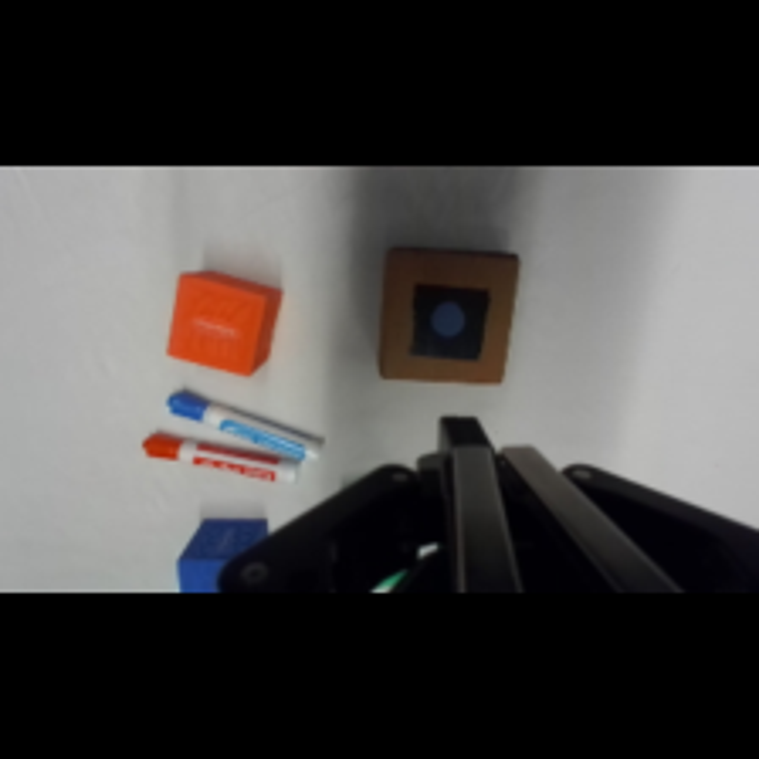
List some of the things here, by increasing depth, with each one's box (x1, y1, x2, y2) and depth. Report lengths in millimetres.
orange cube: [169, 271, 281, 376]; 266 mm
brown wooden block: [380, 247, 518, 383]; 279 mm
blue marker: [169, 393, 325, 461]; 326 mm
red marker: [142, 434, 298, 481]; 335 mm
blue cube: [176, 518, 268, 593]; 337 mm

